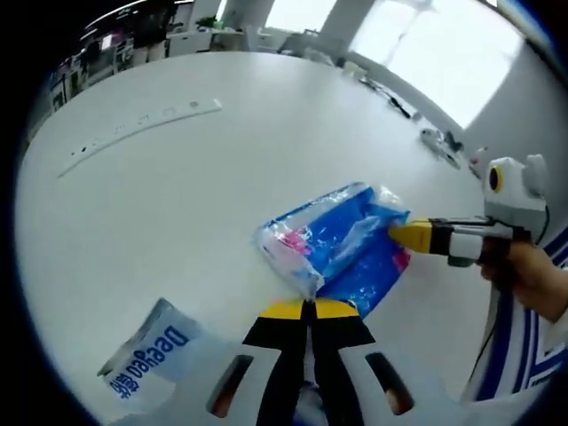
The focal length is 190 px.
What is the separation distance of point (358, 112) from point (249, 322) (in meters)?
0.488

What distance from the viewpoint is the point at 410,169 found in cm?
33.1

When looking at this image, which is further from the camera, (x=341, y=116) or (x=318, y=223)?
(x=341, y=116)

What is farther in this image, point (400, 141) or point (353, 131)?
point (400, 141)

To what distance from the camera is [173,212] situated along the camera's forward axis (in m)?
0.132

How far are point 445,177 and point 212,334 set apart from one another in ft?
1.997

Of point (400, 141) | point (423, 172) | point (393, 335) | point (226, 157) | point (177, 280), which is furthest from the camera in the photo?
point (400, 141)

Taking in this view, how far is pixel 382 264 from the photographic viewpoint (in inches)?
6.32

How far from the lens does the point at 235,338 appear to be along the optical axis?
0.102 m

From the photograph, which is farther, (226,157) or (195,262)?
(226,157)

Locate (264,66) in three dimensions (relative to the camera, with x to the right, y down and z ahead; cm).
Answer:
(-12.0, -48.4, 44.1)

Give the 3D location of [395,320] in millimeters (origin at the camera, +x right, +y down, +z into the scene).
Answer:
(89, 97, 145)

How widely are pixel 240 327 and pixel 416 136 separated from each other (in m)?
0.723

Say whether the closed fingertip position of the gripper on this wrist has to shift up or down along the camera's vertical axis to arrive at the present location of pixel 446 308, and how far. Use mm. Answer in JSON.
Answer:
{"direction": "down", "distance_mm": 67}

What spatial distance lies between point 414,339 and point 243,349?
174 millimetres

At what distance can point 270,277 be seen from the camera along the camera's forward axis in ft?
0.441

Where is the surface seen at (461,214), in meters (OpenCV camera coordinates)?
(0.387, -0.013, 0.338)

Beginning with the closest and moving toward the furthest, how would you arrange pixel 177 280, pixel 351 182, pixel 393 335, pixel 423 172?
pixel 177 280
pixel 393 335
pixel 351 182
pixel 423 172

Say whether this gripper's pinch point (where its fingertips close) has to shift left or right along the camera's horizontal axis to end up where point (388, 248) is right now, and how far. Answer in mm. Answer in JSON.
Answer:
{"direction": "right", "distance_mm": 88}

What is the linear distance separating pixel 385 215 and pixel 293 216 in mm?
91

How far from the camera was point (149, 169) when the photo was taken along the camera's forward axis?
14.2cm

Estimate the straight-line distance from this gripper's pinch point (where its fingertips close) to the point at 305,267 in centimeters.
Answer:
1.8

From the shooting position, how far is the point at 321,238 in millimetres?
150

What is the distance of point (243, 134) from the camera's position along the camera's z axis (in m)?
0.213

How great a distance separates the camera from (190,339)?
81mm

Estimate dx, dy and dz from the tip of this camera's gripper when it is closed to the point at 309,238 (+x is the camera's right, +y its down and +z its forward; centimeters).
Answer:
(0.8, -3.6, 2.3)

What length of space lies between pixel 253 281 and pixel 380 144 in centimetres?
34.5
